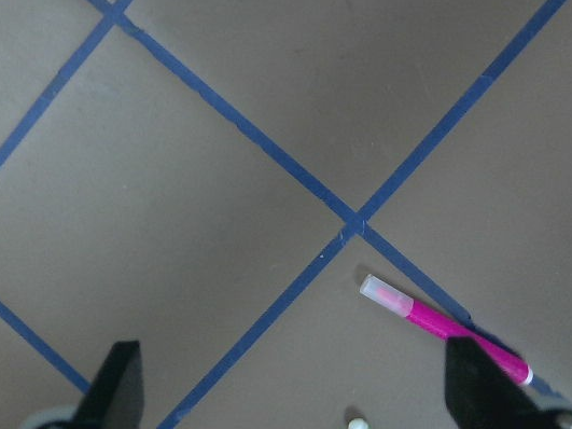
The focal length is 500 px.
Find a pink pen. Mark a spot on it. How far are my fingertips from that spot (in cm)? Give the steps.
Where the fingertips would meet: pixel (290, 350), depth ≈ 16.0 cm
Pink pen: pixel (445, 327), depth ≈ 35.7 cm
Forward = object depth - fingertip depth = 35.7 - 16.0 = 19.7 cm
Right of the fingertips ≈ 12.5 cm
Down from the fingertips ≈ 5.4 cm
Total distance = sqrt(forward^2 + right^2 + down^2) = sqrt(19.7^2 + 12.5^2 + 5.4^2) = 23.9 cm
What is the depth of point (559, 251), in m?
0.356
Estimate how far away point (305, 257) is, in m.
0.375
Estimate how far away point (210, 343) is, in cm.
38.8
